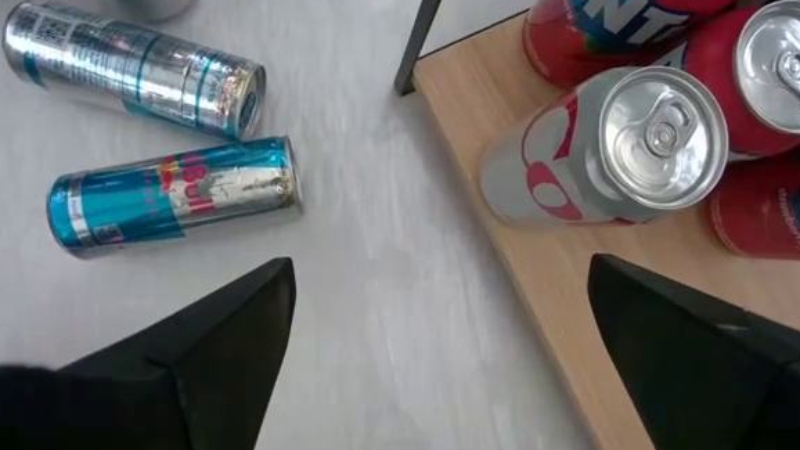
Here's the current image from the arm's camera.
- In Hebrew reading order, which of the silver can near column 90, row 57 or the red can near column 616, row 4 would be read first?
A. the red can B. the silver can
- A.
- Sweeping your gaze from the left side of the picture, which of the blue can near column 118, row 205 or the red can near column 616, row 4 would you notice later?
A. the red can B. the blue can
- A.
- Does the blue can near column 118, row 205 appear somewhere other than left of the photo's centre?
A. yes B. no
- B.
